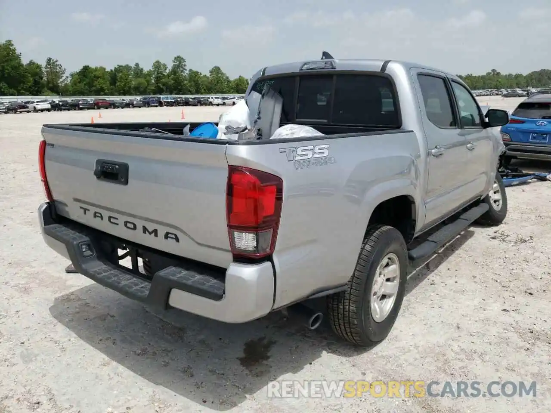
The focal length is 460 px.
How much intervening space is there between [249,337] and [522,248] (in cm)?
373

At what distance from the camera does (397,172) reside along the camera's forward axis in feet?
11.0

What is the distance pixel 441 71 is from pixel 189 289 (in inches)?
137

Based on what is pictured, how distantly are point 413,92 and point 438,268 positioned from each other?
206 cm

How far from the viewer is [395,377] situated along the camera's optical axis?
304 cm

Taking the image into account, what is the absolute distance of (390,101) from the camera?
383 centimetres

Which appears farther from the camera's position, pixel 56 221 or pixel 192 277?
pixel 56 221

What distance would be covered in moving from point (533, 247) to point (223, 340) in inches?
159

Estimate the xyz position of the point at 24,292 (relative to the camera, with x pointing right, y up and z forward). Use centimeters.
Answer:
(-236, -81, 430)

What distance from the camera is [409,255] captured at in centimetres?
378

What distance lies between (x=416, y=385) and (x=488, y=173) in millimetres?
3571

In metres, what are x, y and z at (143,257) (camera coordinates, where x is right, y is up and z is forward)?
(-0.88, -0.34, 3.05)

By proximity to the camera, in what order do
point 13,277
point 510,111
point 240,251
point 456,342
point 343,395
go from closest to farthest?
point 240,251 → point 343,395 → point 456,342 → point 13,277 → point 510,111

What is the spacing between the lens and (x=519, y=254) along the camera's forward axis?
209 inches

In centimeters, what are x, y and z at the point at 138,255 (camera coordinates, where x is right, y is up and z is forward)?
(-94, -33, 312)

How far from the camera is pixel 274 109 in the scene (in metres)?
4.58

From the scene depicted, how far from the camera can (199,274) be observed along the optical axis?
2613 mm

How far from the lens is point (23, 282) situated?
452 cm

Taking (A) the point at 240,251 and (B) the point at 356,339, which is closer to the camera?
(A) the point at 240,251

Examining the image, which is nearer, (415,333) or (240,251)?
(240,251)

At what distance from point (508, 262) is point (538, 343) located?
1.80 meters

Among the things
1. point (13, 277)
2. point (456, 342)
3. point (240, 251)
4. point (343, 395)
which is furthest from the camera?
point (13, 277)

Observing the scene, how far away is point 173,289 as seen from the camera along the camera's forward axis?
258 centimetres
